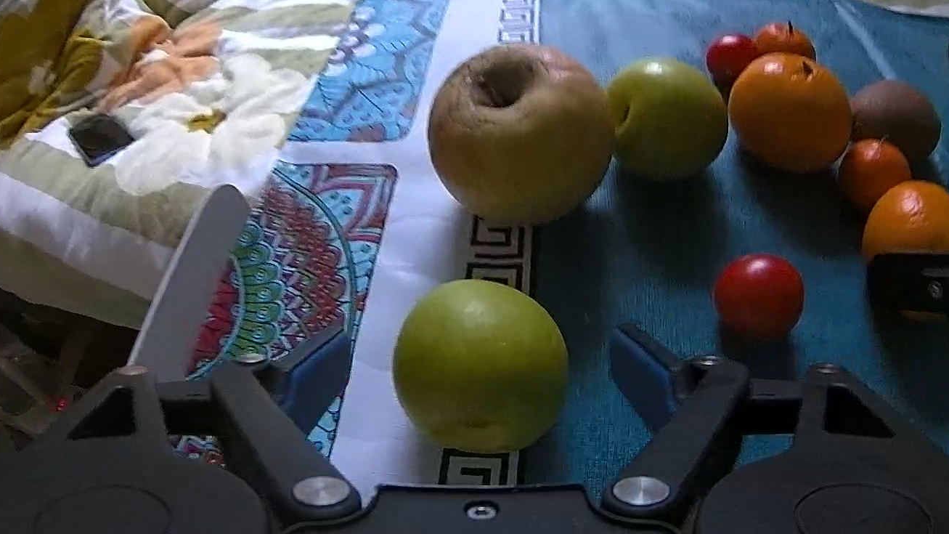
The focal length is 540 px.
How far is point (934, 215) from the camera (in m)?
0.155
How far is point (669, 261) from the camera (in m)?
0.208
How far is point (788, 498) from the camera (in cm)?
5.4
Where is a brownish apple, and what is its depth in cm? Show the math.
Location: (520, 133)
Opposite edges: (428, 134), (614, 134)
Span in the image = 614 - 428 = 186 px
Physical span ≈ 7.0 cm
Depth = focal length · physical span / span in the image = 540 · 7.0 / 186 = 20.3 cm
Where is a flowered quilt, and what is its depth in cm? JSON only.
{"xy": [194, 25], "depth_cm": 81.3}
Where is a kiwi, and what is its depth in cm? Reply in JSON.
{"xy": [892, 110], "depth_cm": 21.2}
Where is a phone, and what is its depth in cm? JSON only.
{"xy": [97, 136], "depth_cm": 63.0}
